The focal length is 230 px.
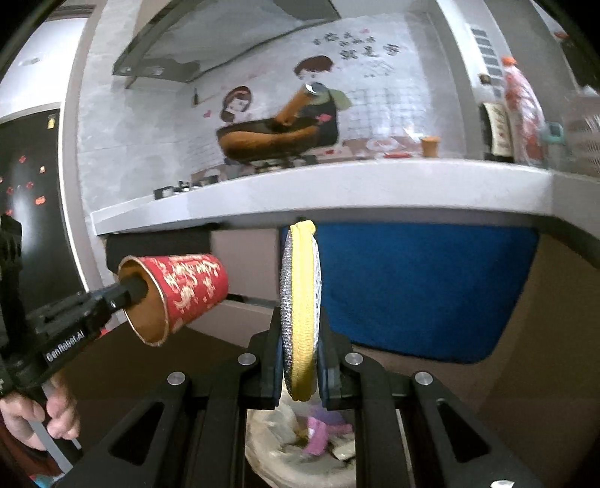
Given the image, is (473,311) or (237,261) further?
(237,261)

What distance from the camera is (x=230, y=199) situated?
0.330 meters

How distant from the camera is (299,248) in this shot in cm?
8.3

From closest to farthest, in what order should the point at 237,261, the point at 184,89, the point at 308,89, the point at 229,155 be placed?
the point at 308,89 → the point at 237,261 → the point at 229,155 → the point at 184,89

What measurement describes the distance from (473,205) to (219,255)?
409 mm

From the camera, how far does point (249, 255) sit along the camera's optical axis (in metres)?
0.385

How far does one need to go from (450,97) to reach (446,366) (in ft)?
2.680

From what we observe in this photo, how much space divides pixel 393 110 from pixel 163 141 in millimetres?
1139

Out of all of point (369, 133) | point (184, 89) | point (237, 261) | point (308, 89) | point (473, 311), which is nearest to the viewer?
point (473, 311)

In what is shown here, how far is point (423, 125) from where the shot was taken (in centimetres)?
62.0

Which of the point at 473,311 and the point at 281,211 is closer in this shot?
the point at 473,311

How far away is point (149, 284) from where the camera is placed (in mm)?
158

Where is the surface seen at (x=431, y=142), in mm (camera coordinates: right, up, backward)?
(281, 239, -392)

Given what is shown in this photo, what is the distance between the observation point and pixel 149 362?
426 millimetres

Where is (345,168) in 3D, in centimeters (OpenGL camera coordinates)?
(5.3, 9.7, -24.5)

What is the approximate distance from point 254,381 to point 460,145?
34.50 inches

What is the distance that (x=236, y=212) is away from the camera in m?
0.334

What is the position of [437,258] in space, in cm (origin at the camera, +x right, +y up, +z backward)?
(17.2, -0.4, -25.0)

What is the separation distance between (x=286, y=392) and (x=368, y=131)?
2.660 ft

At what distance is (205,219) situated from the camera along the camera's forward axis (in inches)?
16.44

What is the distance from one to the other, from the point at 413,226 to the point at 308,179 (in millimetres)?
139

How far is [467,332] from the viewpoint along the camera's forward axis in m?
0.254

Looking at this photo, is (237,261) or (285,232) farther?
(237,261)
